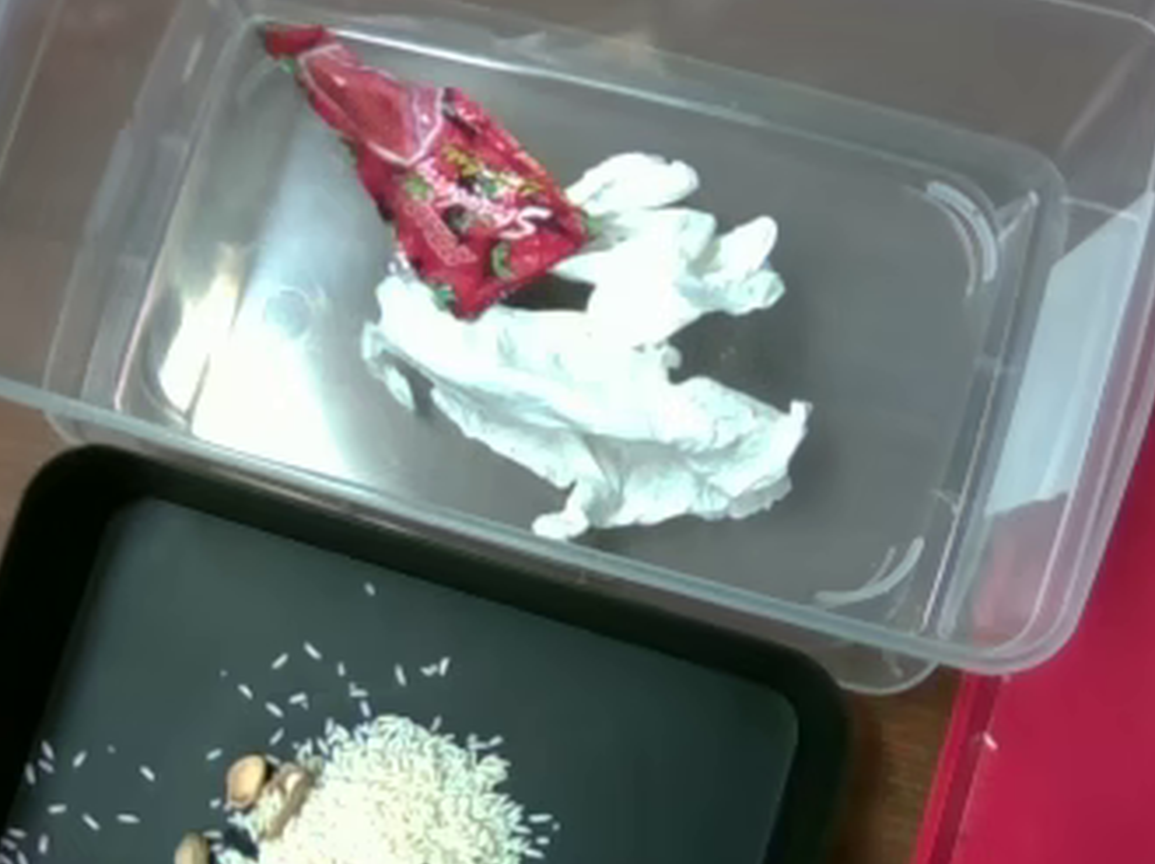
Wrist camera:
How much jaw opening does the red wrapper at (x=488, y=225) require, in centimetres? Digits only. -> 4.6
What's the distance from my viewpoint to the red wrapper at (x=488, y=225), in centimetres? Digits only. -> 36.2
